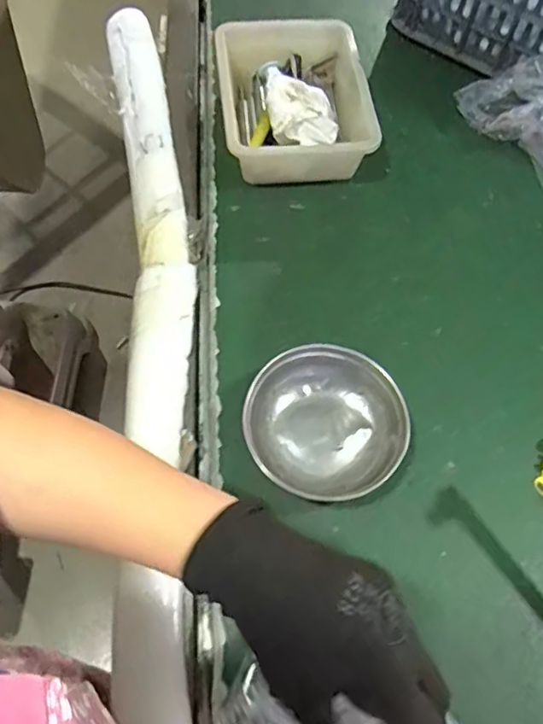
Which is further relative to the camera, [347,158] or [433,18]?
[433,18]

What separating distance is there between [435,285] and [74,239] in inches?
52.75

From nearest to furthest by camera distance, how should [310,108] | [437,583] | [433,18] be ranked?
[437,583] → [310,108] → [433,18]

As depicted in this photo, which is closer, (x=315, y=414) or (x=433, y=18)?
(x=315, y=414)

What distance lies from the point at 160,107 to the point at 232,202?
0.571 feet

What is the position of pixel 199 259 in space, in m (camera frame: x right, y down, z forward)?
(-0.081, -0.115, 0.653)

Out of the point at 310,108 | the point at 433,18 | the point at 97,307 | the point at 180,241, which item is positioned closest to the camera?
the point at 180,241

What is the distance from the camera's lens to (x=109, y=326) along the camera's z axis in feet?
5.262

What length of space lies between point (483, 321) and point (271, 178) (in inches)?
11.92

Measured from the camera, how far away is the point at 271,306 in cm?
64.5

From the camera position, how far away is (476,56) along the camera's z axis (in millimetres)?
822

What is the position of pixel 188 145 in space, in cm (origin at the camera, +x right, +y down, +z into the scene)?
(-10.6, -27.7, 74.1)

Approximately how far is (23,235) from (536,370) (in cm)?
155.5

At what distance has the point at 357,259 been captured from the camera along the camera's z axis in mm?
669

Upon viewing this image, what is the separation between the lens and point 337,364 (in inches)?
22.62

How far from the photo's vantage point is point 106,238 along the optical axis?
1728 millimetres

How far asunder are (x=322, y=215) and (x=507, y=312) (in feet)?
0.796

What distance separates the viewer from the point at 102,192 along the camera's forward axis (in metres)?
1.808

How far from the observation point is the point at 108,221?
5.674ft

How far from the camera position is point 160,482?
317 mm

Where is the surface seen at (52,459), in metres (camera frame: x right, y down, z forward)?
(-0.118, 0.053, 0.314)

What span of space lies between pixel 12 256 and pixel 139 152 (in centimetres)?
118.8

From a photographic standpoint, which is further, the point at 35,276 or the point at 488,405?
the point at 35,276
